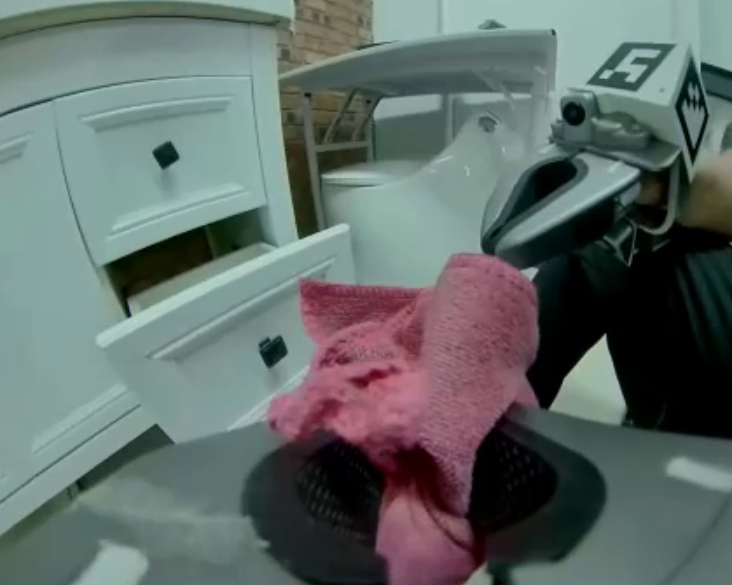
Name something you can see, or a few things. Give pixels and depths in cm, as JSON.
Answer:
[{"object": "cloth", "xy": [418, 365], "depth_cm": 7.3}, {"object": "open drawer", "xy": [219, 332], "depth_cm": 24.9}]

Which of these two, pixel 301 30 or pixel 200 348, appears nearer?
pixel 200 348

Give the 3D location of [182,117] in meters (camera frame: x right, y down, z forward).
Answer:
(-0.277, -0.241, 0.303)

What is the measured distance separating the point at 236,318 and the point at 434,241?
1.874 feet

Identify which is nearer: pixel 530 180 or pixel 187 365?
pixel 530 180

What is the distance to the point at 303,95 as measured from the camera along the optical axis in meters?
0.782

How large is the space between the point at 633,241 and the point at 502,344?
0.173 m

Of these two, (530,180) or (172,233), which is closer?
(530,180)

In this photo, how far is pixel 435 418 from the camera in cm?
6.5

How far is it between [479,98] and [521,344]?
1.198 m

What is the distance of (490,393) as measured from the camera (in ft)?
0.227

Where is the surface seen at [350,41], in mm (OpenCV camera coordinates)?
(-121, -1179, 932)

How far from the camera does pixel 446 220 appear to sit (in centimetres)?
66.2

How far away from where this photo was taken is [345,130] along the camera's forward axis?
0.991 metres

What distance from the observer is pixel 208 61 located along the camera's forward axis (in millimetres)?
287

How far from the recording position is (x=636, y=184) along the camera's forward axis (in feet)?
0.309

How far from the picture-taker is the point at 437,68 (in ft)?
1.614

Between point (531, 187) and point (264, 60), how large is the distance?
477 millimetres
